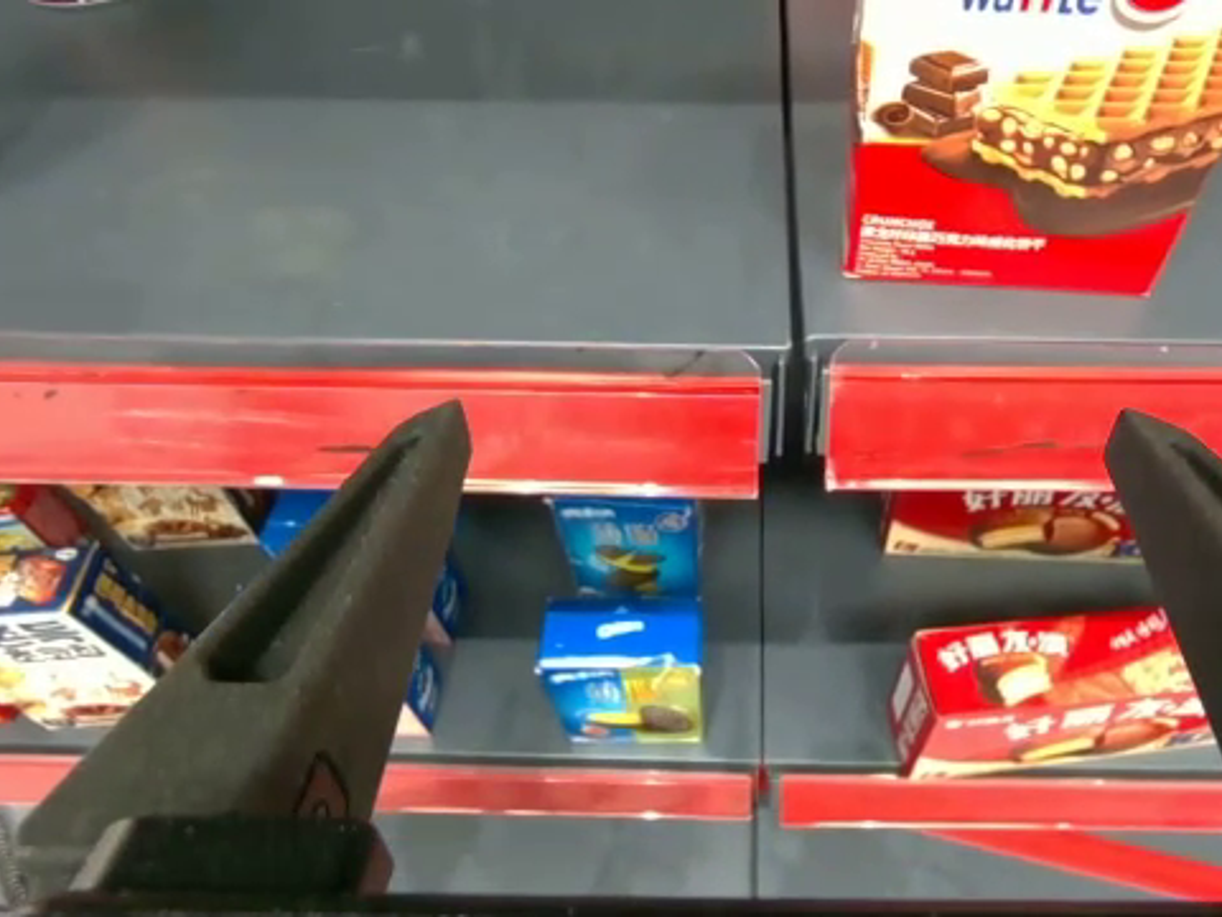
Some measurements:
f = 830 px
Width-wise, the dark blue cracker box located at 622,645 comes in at 98 mm.
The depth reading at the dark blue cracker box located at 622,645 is 497 mm.
